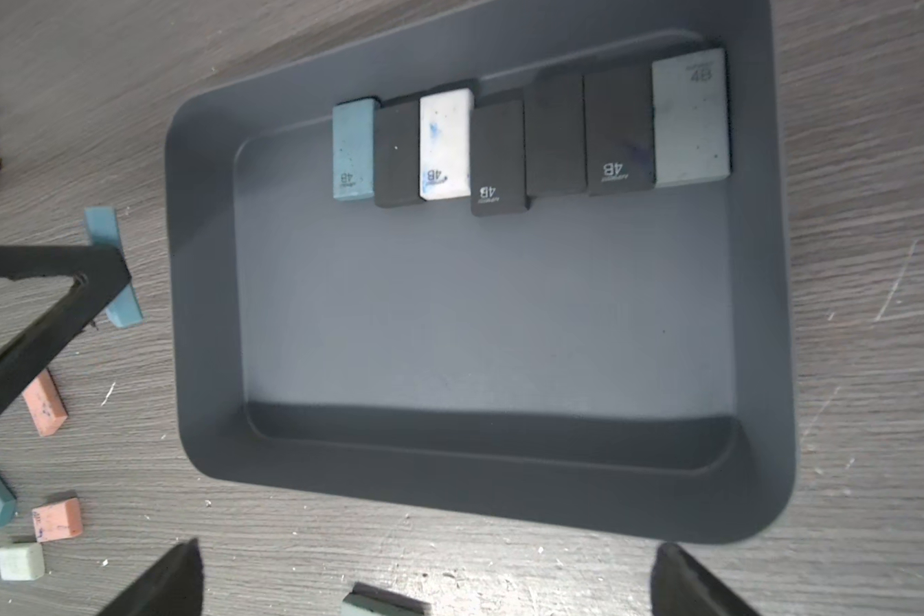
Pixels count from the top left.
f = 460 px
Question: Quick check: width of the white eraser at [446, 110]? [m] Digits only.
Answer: 0.024

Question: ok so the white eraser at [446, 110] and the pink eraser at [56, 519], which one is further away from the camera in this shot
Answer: pink eraser

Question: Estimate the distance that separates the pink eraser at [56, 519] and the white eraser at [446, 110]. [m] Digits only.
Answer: 0.398

